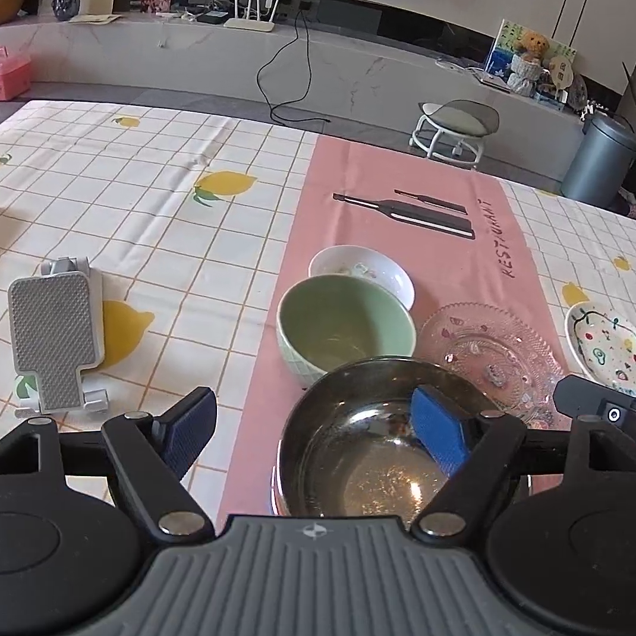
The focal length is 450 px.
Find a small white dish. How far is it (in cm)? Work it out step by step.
Pixel: (346, 260)
Opposite edges: (316, 254), (413, 287)
Size in pixels = √((413 − 316)² + (287 − 254)²) = 102 px
Physical size ≈ 9.4 cm
Depth = focal length × physical size ÷ size in pixels = 450 × 9.4 ÷ 102 = 41.5 cm
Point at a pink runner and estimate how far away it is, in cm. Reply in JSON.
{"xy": [491, 268], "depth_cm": 47.5}
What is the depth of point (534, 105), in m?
1.578
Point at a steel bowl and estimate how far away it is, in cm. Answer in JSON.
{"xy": [352, 456], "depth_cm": 20.5}
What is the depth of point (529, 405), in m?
0.336
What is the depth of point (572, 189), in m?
1.648
